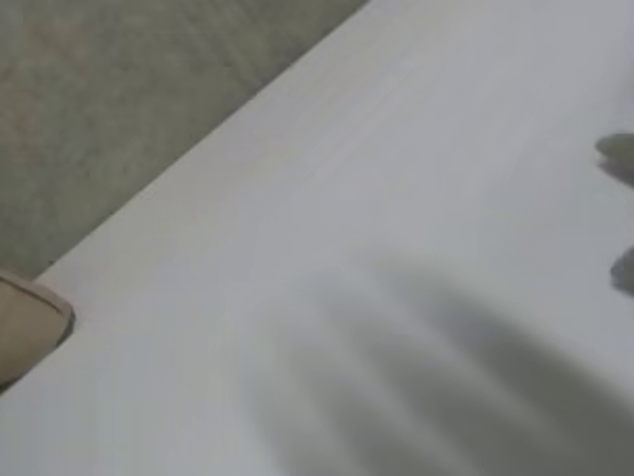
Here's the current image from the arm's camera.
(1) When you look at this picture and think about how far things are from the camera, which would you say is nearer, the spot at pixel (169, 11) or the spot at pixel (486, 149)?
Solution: The spot at pixel (486, 149)
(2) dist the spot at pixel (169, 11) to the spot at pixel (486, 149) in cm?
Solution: Approximately 36.7 cm
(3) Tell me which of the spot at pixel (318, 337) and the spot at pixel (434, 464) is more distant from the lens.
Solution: The spot at pixel (318, 337)
